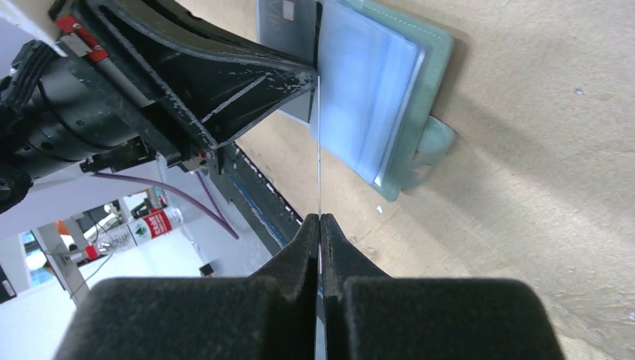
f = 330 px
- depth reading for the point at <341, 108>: 20.8 centimetres.
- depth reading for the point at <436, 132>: 16.7 centimetres.
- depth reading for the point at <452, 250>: 19.7 centimetres.
